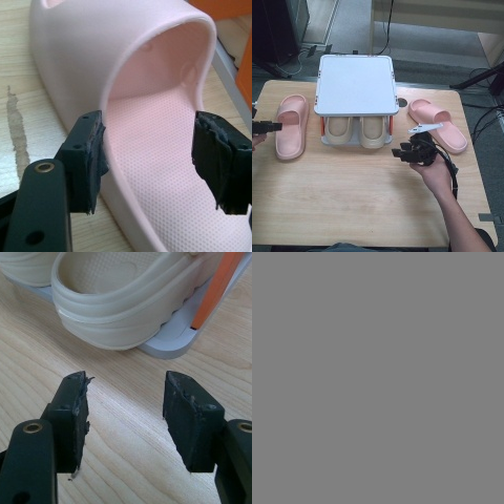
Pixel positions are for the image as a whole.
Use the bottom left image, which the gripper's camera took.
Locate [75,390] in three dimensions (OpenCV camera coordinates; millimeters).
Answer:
(-20, 5, 86)

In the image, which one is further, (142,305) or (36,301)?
(36,301)

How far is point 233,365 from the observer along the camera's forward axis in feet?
0.595

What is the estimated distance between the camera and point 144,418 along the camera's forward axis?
0.560 ft

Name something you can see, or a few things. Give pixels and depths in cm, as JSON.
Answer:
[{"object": "beige clog", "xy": [122, 310], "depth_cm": 14.5}]

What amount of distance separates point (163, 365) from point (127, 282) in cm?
7.3

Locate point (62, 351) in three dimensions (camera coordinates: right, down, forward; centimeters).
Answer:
(-5.8, -2.4, 20.5)

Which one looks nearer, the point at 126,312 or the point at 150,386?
the point at 126,312

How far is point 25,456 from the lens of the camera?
0.186ft

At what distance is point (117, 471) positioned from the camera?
0.156m

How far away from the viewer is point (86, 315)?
0.147m

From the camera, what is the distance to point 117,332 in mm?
157

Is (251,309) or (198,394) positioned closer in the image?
(198,394)

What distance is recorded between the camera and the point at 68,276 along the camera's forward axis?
16.2cm

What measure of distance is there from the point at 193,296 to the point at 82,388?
0.152 meters

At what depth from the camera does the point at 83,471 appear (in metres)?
0.159

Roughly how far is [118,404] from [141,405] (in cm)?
1.8

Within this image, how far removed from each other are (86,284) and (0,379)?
0.114 metres
